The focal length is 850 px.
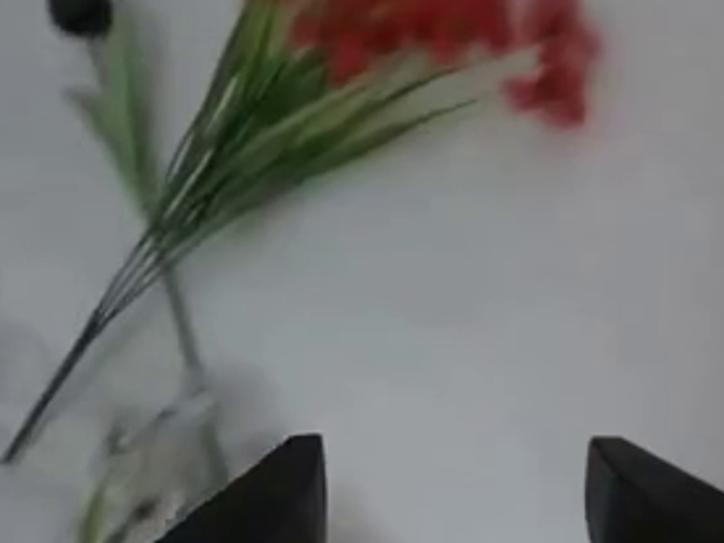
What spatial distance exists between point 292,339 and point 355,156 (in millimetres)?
84

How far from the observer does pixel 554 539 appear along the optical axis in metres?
0.299

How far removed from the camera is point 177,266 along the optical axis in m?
0.417

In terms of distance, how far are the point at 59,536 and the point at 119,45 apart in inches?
10.01

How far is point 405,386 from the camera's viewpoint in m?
0.342

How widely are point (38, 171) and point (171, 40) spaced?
4.40 inches

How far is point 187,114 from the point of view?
17.01 inches

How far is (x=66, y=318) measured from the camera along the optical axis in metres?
0.452

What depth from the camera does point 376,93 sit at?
0.362 meters

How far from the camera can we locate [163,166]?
0.433 meters

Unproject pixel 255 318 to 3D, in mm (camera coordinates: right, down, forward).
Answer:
(-48, 22, 387)

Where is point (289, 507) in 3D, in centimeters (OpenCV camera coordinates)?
(-0.7, 2.3, 8.1)

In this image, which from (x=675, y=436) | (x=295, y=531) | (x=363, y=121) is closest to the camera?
(x=295, y=531)

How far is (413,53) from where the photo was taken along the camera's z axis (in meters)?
0.355

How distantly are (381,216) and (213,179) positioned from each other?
8.5 cm

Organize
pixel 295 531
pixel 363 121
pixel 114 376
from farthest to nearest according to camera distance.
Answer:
pixel 114 376 → pixel 363 121 → pixel 295 531

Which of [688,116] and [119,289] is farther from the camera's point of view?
[119,289]

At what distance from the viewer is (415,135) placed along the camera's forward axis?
1.184 ft

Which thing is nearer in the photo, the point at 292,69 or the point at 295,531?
the point at 295,531

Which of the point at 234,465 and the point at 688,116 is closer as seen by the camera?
the point at 688,116

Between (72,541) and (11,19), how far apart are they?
0.310 m

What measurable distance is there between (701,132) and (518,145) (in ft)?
0.225

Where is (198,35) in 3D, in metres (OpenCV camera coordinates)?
(-0.082, -0.118, 0.439)
